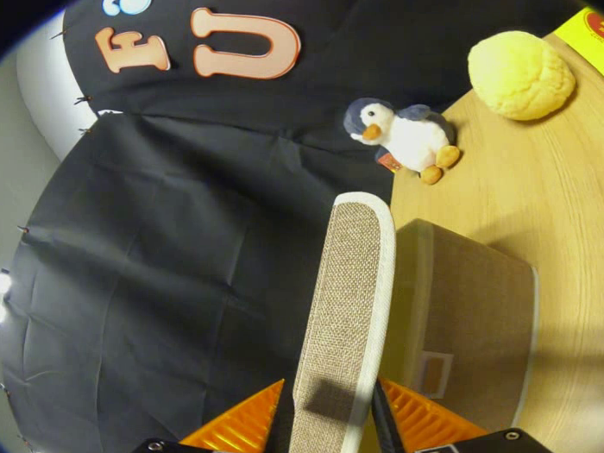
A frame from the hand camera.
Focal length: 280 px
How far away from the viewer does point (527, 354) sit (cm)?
18 cm
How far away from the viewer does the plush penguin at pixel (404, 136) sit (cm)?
47 cm
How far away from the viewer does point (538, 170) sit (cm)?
26 cm
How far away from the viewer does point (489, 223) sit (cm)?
34 cm
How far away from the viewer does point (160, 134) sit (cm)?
104 cm
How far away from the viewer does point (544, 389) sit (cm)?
15 cm
